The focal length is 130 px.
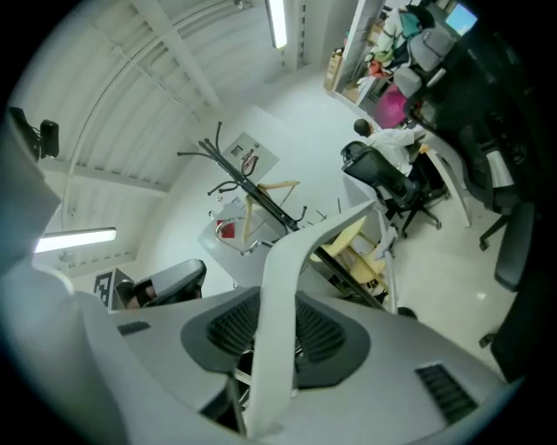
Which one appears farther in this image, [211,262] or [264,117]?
[211,262]

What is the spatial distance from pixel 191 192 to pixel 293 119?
1753mm

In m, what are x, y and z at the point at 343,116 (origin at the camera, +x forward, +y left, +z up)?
(1.480, -0.939, 1.483)

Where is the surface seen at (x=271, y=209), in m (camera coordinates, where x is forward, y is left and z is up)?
(0.593, 0.027, 0.046)

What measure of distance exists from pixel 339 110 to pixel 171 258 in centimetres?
347.3

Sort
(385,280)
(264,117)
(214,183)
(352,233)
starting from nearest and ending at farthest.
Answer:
(352,233) < (385,280) < (264,117) < (214,183)

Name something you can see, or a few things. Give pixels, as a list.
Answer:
- white plastic clothes hanger [283, 262]

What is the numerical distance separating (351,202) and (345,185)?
0.190m

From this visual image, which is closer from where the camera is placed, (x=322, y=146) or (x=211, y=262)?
(x=322, y=146)

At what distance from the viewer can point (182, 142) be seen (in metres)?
1.526

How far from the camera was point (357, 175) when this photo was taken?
3.822 feet

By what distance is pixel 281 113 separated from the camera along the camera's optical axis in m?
1.528

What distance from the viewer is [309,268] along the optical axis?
1.038 metres

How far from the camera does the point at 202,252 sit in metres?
1.680

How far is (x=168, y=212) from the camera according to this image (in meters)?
1.739

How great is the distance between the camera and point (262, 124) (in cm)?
137.1

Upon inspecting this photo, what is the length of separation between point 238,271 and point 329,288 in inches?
31.02

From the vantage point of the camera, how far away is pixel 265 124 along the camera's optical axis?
1.368m
